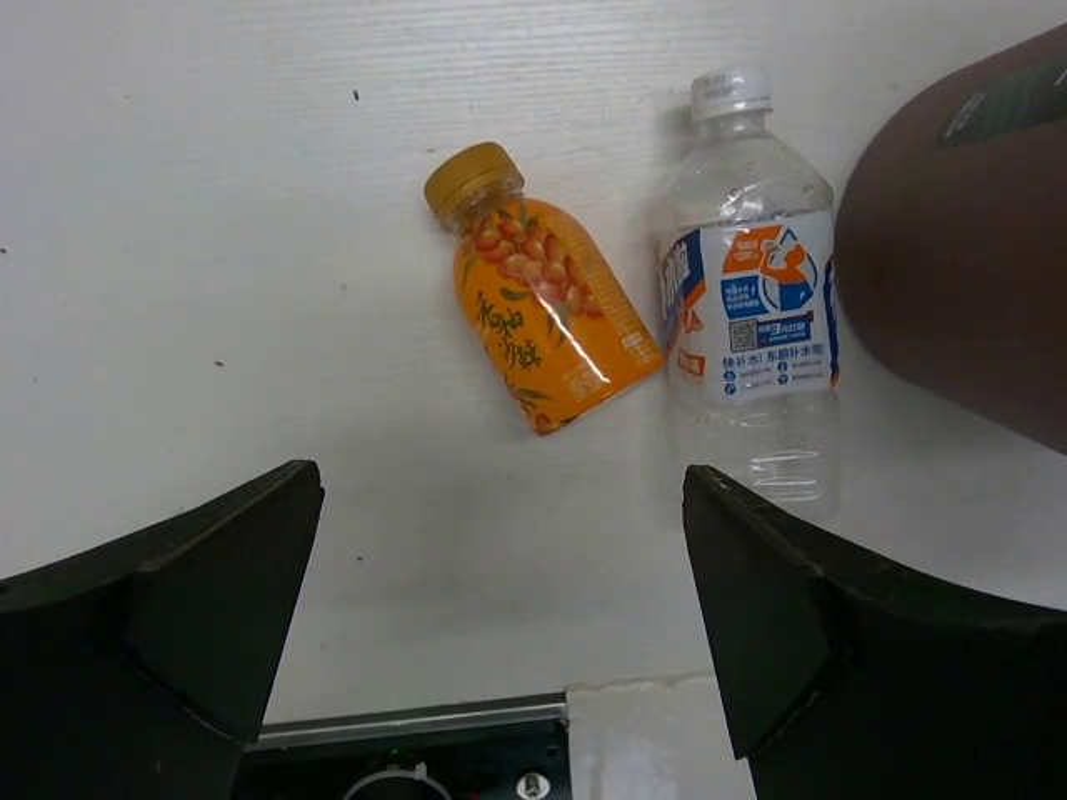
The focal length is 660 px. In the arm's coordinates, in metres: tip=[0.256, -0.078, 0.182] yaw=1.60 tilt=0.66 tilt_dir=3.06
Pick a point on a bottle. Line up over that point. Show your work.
Bottle: pixel (554, 320)
Going straight down, the gripper lands at: (481, 358)
Offset right in the image ≈ 0.026 m
Offset up in the image ≈ 0.025 m
Image right, in the arm's axes = (cos(yaw), sin(yaw)) = (cos(1.60), sin(1.60)) = (-0.029, 1.000)
Image up, in the arm's axes = (-sin(yaw), cos(yaw)) = (-1.000, -0.029)
Move = offset right × image right + offset up × image up = 0.026 × (-0.029, 1.000) + 0.025 × (-1.000, -0.029) = (-0.026, 0.025) m
Goal = tip + move = (0.256, -0.078) + (-0.026, 0.025) = (0.230, -0.053) m
Distance to move = √((-0.026)² + 0.025²) = 0.036 m
Lined up before moving (within 0.02 m)? 0.036 ≥ 0.02, so no
